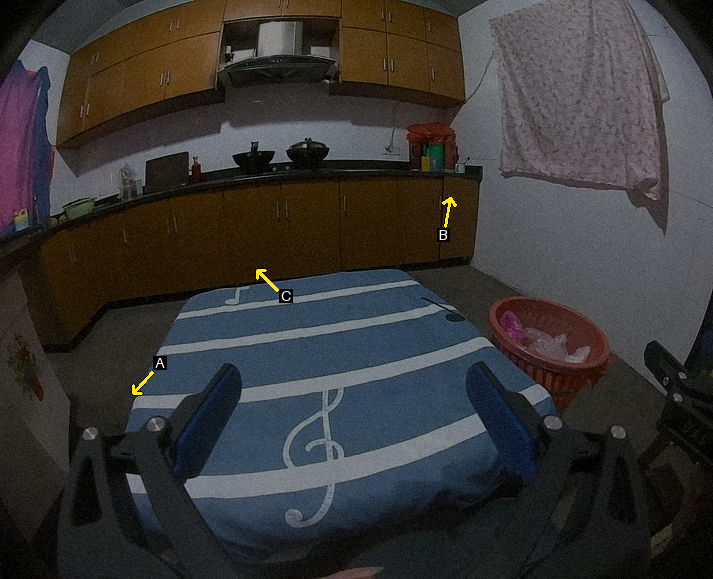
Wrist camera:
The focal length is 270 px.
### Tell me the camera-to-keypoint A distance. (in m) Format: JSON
{"estimate_m": 0.84}

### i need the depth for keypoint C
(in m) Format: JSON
{"estimate_m": 1.74}

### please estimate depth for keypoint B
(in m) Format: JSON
{"estimate_m": 1.90}

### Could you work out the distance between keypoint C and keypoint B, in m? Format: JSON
{"estimate_m": 1.49}

